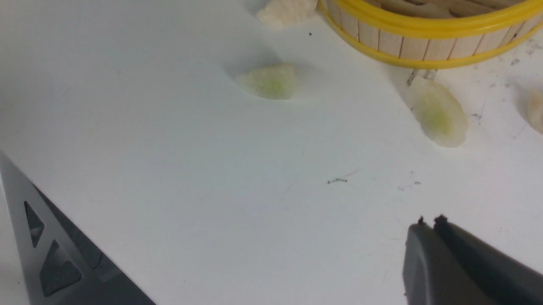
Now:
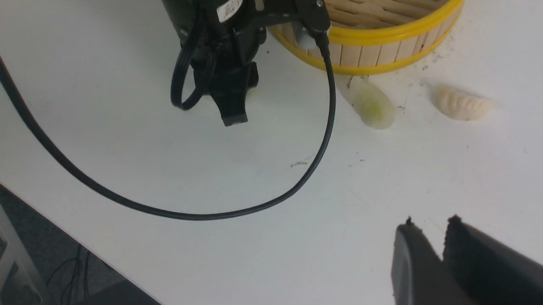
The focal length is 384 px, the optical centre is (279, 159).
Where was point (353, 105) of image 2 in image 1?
[413, 109]
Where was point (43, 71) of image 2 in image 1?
[64, 50]
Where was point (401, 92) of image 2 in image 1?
[478, 94]
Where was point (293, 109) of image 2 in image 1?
[336, 110]
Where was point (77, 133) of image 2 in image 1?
[97, 124]
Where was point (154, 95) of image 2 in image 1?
[177, 83]
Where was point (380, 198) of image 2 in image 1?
hidden
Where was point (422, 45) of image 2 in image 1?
[515, 35]
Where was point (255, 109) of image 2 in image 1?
[288, 104]
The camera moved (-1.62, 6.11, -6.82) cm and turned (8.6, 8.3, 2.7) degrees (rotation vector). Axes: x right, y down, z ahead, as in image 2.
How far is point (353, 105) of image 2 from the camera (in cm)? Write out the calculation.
Match in image 1: (413, 109)
Lens distortion: small
With the camera's turn undone = (413, 109) rotated by (-8.6, -8.3, -2.7) degrees = (351, 163)
Shift in y = 163 - 105 = 58 px
Pixels from centre = 163 - 159 = 4 px
Depth = (focal length × move down - pixels from centre × move ahead) / shift = (384 × 6.11 - 4 × (-6.82)) / 58 = (2346.24 - (-27.28)) / 58 = 2373.52 / 58 = 40.9 cm
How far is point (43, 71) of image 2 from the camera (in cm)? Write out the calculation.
Match in image 1: (64, 50)
Lens distortion: small
With the camera's turn undone = (64, 50) rotated by (-8.6, -8.3, -2.7) degrees = (-12, 115)
Shift in x = -12 - 43 = -55 px
Pixels from centre = -12 - 279 = -291 px
Depth = (focal length × move right - pixels from centre × move ahead) / shift = (384 × (-1.62) - (-291) × (-6.82)) / (-55) = (-622.08 - 1984.62) / (-55) = -2606.7 / (-55) = 47.4 cm
